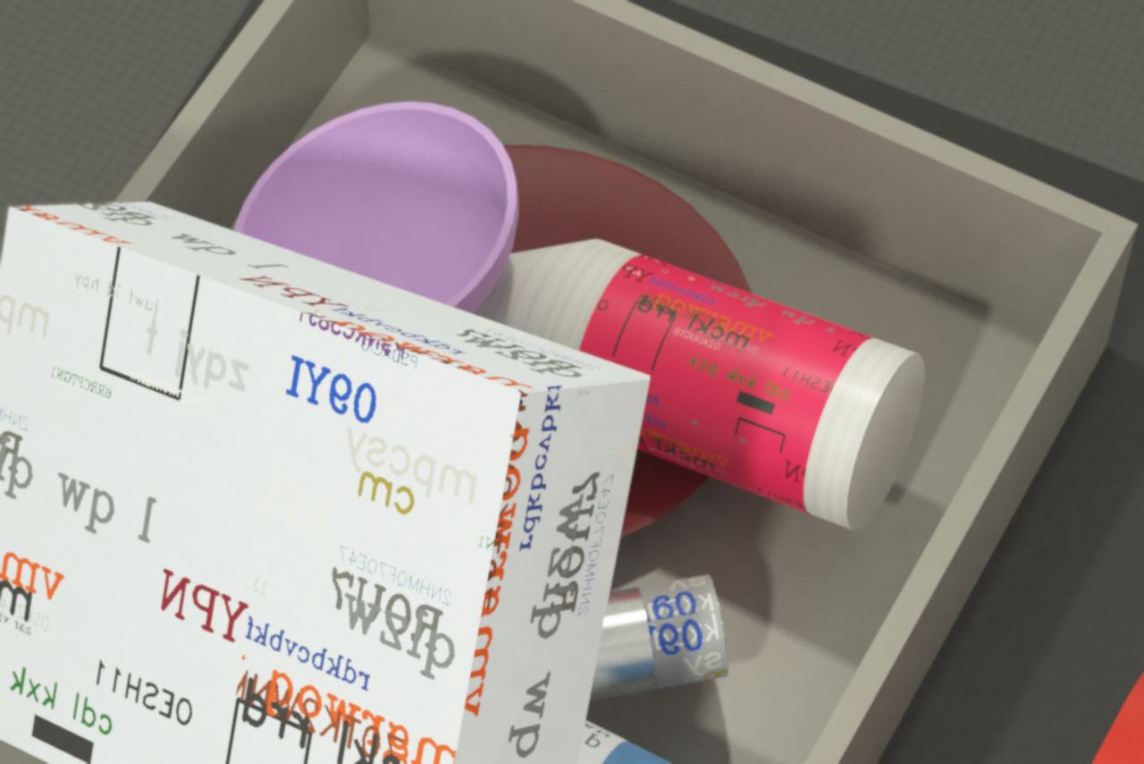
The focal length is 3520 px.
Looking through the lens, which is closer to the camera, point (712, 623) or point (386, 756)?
point (386, 756)

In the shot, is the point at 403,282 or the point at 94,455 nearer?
the point at 94,455

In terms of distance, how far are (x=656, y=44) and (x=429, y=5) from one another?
9.7cm

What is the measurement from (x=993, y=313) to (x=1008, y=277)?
2.5cm

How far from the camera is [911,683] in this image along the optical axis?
3.712 feet

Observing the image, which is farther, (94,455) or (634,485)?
(634,485)

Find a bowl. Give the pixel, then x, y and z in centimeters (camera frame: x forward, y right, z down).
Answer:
(395, 200), at (118.4, -5.9, -6.1)

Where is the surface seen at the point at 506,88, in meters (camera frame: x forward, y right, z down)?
(1.271, -0.024, -0.106)

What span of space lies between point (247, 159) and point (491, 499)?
1.077 ft

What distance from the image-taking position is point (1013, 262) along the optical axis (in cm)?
119.7

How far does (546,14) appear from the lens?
4.006 feet

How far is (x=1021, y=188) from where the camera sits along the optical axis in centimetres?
116.7

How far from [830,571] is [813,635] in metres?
0.025

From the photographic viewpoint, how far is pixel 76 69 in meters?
2.389

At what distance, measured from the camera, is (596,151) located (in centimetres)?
126.1

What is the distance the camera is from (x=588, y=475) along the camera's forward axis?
961 mm

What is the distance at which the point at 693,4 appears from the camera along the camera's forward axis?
2423mm

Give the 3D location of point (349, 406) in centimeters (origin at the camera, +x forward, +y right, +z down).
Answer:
(96.2, -6.1, 0.7)
